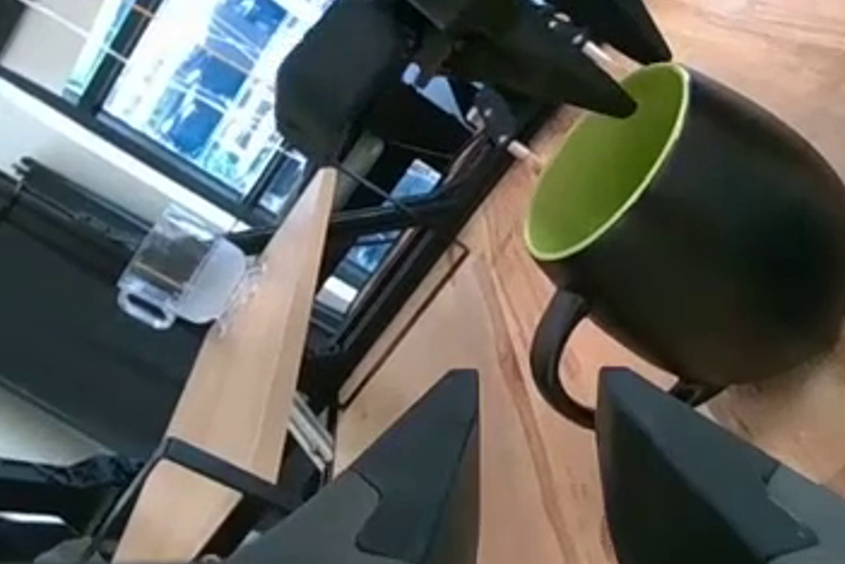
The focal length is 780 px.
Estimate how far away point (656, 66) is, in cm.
27.9
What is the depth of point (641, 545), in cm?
8.7
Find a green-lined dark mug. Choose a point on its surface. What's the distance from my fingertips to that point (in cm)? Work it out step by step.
Where the fingertips would meet: pixel (548, 401), depth ≈ 10.9 cm
Green-lined dark mug: pixel (694, 237), depth ≈ 25.1 cm
Forward = object depth - fingertip depth = 25.1 - 10.9 = 14.2 cm
Right of the fingertips ≈ 6.1 cm
Down from the fingertips ≈ -2.8 cm
Total distance = √(forward² + right² + down²) = √(14.2² + 6.1² + (-2.8)²) = 15.7 cm
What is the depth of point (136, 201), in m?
3.57
